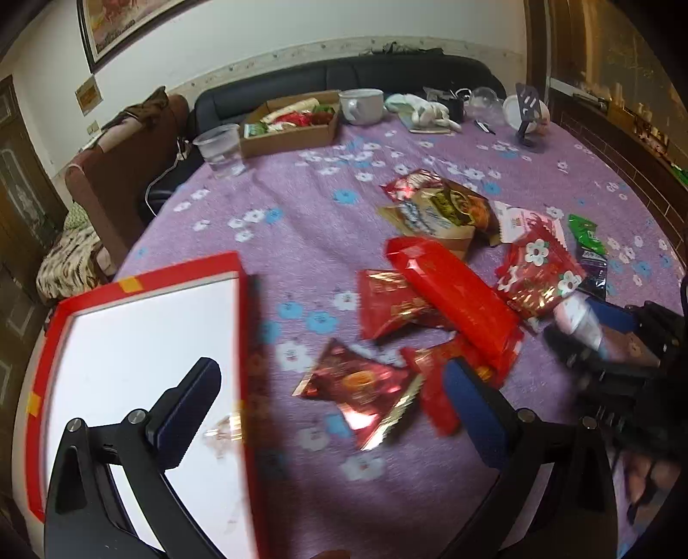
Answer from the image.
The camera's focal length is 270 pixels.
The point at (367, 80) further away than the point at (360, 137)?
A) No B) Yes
B
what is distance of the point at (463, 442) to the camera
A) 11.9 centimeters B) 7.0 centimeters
A
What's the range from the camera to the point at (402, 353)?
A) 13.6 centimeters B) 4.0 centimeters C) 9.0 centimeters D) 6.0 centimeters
A
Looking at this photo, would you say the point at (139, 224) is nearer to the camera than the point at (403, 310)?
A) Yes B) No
B
